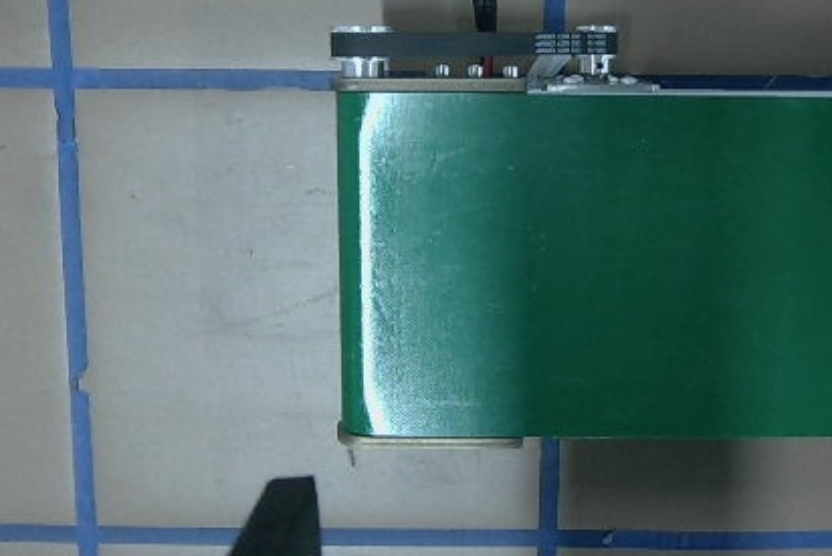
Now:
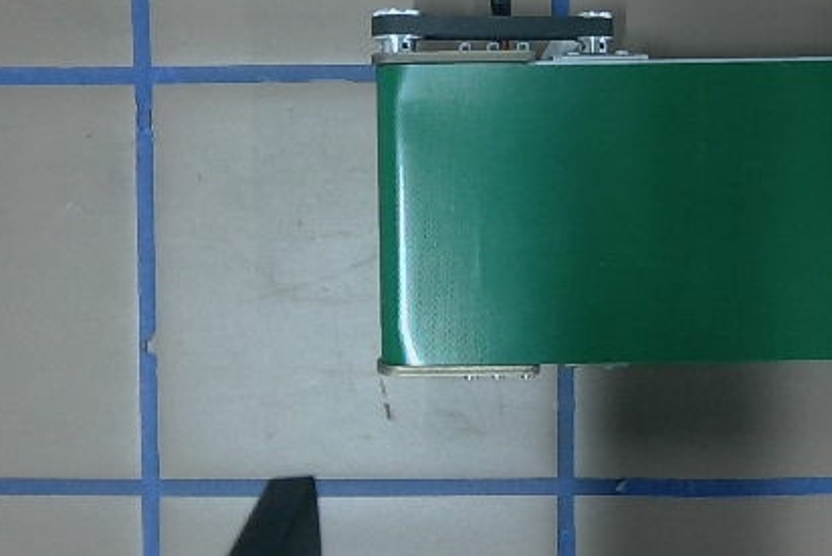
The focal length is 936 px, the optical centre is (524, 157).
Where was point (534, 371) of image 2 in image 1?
[516, 443]
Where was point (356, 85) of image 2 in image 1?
[314, 95]
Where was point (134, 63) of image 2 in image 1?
[52, 64]
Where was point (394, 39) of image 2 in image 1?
[358, 62]
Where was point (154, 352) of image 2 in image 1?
[86, 390]
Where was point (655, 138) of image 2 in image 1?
[663, 185]
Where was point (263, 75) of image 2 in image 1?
[205, 81]
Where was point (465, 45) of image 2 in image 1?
[443, 69]
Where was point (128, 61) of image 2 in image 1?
[45, 61]
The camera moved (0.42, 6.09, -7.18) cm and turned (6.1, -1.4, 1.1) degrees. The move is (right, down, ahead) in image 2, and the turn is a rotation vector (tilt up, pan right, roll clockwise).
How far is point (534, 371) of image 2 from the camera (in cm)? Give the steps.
Same point in image 1: (516, 443)
Lens distortion: small
Corrected for the turn = (516, 443) rotated by (-6.1, 1.4, -1.1) degrees = (546, 556)
Parallax in y = 556 - 371 = 185 px
Pixels from centre = 556 - 157 = 399 px
Depth = (focal length × move down - pixels from centre × move ahead) / parallax = (936 × 6.09 - 399 × (-7.18)) / 185 = (5700.24 - (-2864.82)) / 185 = 8565.06 / 185 = 46.3 cm
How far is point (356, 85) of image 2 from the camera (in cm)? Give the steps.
Same point in image 1: (314, 95)
Lens distortion: small
Corrected for the turn = (314, 95) rotated by (-6.1, 1.4, -1.1) degrees = (338, 199)
Parallax in y = 199 - 85 = 114 px
Pixels from centre = 199 - 157 = 42 px
Depth = (focal length × move down - pixels from centre × move ahead) / parallax = (936 × 6.09 - 42 × (-7.18)) / 114 = (5700.24 - (-301.56)) / 114 = 6001.8 / 114 = 52.6 cm
